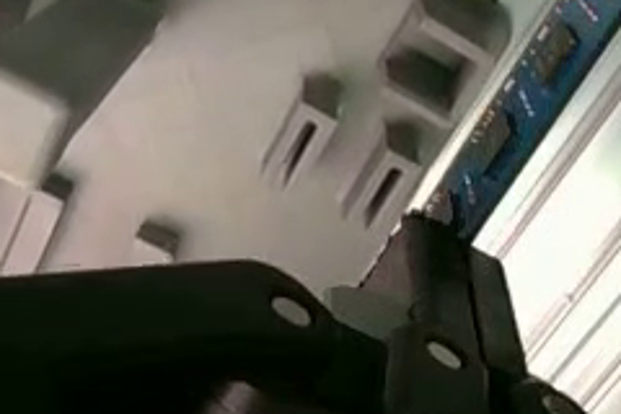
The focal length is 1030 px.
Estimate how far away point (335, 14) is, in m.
0.376
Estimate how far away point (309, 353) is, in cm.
11.1
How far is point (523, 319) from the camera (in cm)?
44.6
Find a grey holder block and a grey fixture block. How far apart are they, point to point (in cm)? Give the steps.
Grey holder block: at (298, 148), depth ≈ 38.7 cm
Grey fixture block: at (27, 86), depth ≈ 25.0 cm
Gap in the image plane ≈ 5.9 cm
Depth gap = 38.7 - 25.0 = 13.7 cm
Straight-line distance = √(gap in the image plane² + depth gap²) = √(5.9² + 13.7²) = 14.9 cm
